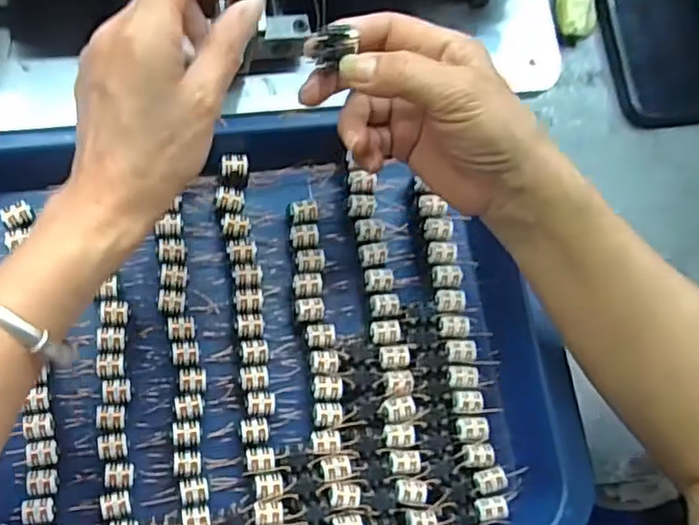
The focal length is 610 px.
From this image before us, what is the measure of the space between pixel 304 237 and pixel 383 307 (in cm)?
6.8

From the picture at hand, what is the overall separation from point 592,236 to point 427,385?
12.8 centimetres

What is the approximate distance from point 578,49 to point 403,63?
0.27 meters

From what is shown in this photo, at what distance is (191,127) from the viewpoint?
264 mm

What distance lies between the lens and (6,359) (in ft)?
0.74

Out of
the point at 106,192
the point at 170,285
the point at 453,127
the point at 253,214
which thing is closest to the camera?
the point at 106,192

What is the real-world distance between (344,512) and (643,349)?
18.3cm

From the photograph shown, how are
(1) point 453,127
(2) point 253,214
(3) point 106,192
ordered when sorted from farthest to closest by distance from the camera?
(2) point 253,214 > (1) point 453,127 > (3) point 106,192

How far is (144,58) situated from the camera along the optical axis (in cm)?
24.7

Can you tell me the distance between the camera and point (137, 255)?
388 mm

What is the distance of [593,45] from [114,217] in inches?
16.48

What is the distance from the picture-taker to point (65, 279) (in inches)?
9.47

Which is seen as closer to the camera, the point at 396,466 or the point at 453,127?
the point at 453,127

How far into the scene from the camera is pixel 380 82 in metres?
0.32

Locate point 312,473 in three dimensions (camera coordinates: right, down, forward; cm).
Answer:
(-2.3, 12.8, 35.9)

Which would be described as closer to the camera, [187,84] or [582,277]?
[187,84]

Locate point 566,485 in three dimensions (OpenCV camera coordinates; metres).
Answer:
(0.127, 0.135, 0.386)

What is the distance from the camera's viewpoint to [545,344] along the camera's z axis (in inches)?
16.01

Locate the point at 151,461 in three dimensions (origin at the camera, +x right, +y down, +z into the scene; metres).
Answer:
(-0.124, 0.125, 0.357)

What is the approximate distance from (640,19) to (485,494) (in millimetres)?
372

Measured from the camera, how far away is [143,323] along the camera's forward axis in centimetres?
38.0

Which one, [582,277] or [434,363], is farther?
[434,363]

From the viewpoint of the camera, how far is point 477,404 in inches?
15.67
